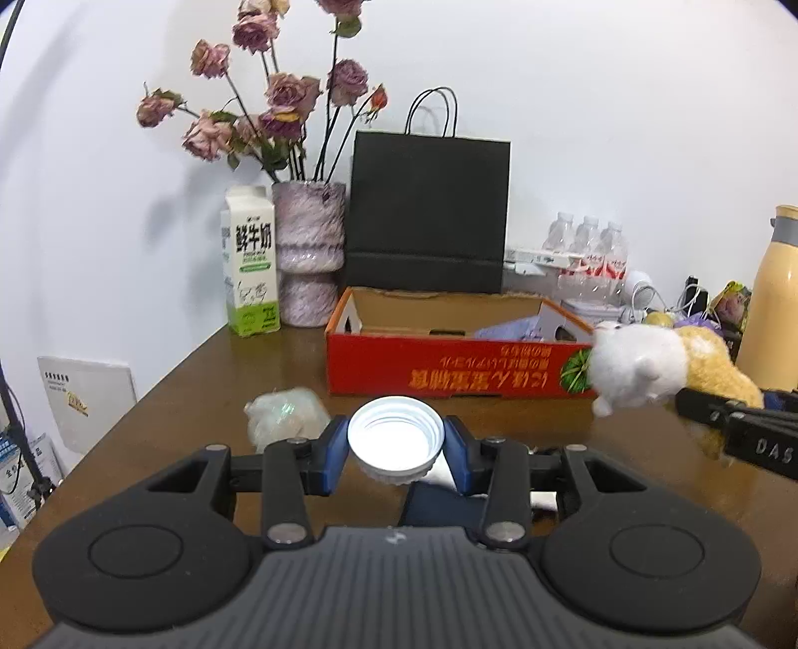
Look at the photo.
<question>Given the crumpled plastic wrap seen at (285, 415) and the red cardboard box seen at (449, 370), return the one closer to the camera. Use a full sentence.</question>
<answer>Of the crumpled plastic wrap seen at (285, 415) and the red cardboard box seen at (449, 370), the one in front from the camera's view is the crumpled plastic wrap.</answer>
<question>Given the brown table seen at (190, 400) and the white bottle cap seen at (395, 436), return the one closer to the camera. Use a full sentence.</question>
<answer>Of the brown table seen at (190, 400) and the white bottle cap seen at (395, 436), the one in front from the camera's view is the white bottle cap.</answer>
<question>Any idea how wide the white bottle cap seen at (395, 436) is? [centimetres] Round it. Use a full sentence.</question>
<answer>A grasp on the white bottle cap seen at (395, 436) requires a jaw opening of about 3 centimetres.</answer>
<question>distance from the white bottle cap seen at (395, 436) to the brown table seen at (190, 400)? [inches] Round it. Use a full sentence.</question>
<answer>The direct distance between the white bottle cap seen at (395, 436) and the brown table seen at (190, 400) works out to 12 inches.</answer>
